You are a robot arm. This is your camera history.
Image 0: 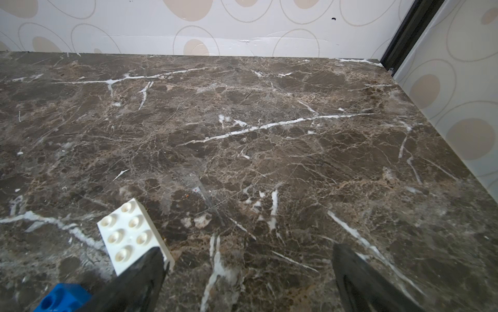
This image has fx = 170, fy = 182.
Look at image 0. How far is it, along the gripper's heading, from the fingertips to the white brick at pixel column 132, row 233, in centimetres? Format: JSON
{"result_cm": 3.7}
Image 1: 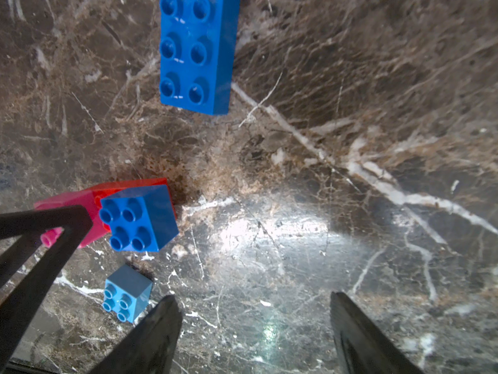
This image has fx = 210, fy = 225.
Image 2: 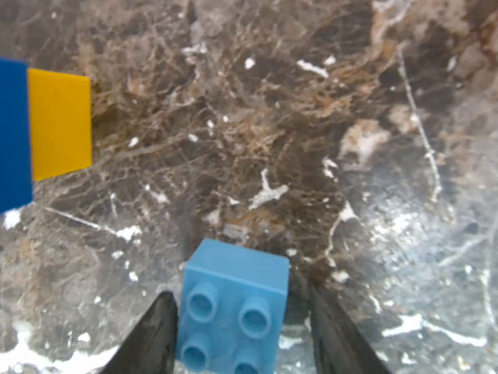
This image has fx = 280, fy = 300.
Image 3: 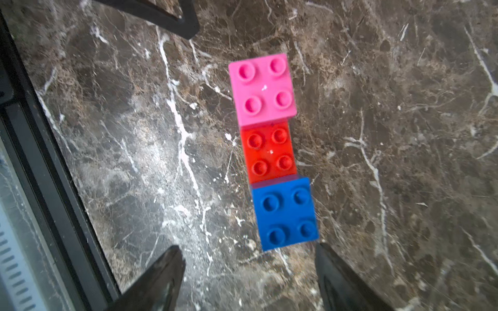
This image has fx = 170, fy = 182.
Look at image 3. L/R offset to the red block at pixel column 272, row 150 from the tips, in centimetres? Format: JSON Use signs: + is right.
{"right_cm": 1.5}
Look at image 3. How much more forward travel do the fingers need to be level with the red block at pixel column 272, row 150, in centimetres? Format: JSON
{"result_cm": 3.9}
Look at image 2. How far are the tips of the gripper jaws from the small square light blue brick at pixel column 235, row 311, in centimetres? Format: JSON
{"result_cm": 1.4}
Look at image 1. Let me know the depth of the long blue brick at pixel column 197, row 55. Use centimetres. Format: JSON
{"result_cm": 9.8}
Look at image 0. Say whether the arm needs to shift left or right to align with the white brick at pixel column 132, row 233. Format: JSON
{"result": "left"}
